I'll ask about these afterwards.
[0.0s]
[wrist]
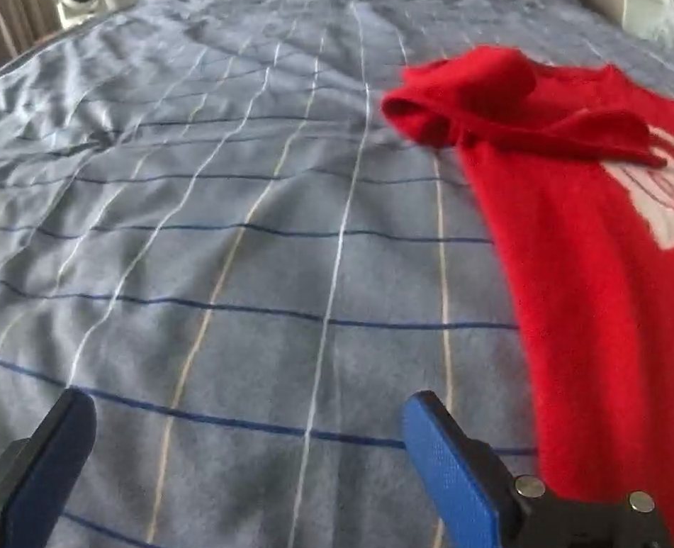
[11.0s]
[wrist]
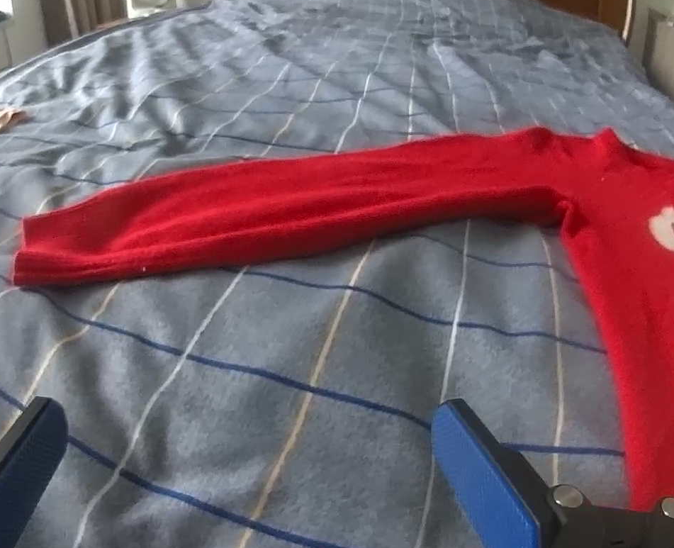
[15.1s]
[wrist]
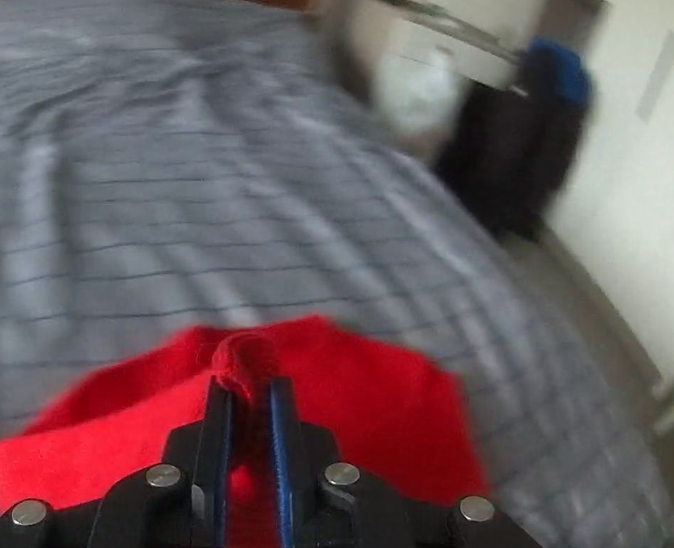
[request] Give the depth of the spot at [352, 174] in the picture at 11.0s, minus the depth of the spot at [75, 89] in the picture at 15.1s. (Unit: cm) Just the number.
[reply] -46.4
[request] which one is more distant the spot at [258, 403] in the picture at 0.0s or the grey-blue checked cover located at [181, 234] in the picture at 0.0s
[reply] grey-blue checked cover located at [181, 234] in the picture at 0.0s
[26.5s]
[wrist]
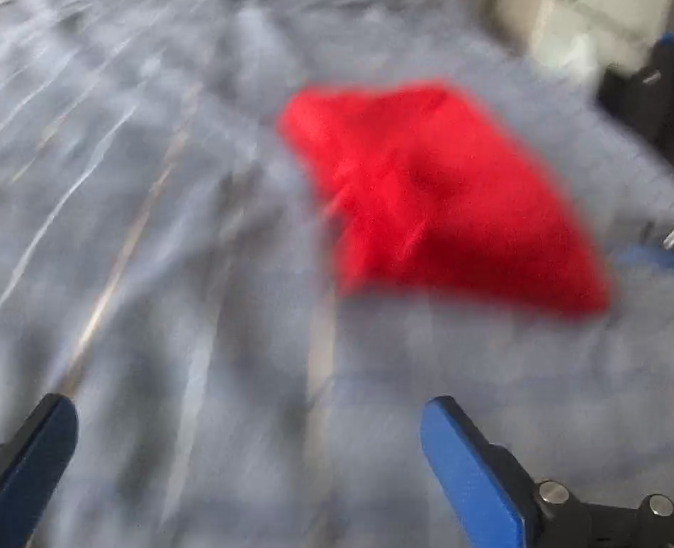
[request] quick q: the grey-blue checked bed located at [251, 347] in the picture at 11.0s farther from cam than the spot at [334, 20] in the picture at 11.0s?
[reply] nope
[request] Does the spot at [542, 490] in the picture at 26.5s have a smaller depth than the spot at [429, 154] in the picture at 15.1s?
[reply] yep
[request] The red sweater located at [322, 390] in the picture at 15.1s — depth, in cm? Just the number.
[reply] 39.8
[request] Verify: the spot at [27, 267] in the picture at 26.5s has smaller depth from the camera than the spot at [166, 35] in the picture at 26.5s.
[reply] yep
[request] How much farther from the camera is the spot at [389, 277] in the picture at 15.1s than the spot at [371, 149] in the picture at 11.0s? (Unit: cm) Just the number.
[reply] 27.3
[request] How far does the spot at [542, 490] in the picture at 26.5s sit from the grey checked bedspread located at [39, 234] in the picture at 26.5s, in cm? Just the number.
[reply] 22.9
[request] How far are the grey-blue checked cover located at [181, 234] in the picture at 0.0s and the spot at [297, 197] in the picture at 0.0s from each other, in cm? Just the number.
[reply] 6.3
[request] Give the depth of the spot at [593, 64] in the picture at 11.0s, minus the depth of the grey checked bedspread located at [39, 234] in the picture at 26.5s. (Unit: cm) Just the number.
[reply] 80.2
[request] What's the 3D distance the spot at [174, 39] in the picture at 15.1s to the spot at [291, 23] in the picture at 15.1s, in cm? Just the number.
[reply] 48.5
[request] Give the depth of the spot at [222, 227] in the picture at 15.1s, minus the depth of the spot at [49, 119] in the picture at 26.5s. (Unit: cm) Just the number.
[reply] 27.2
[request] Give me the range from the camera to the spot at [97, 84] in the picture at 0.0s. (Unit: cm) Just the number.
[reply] 39.5
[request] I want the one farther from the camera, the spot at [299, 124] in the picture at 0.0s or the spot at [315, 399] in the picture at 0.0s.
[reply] spot at [299, 124] in the picture at 0.0s
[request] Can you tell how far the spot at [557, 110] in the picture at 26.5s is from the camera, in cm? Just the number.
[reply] 62.6
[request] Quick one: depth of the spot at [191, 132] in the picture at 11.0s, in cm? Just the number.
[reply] 30.9
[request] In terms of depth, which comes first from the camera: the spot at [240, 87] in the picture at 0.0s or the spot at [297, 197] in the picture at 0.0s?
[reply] spot at [297, 197] in the picture at 0.0s
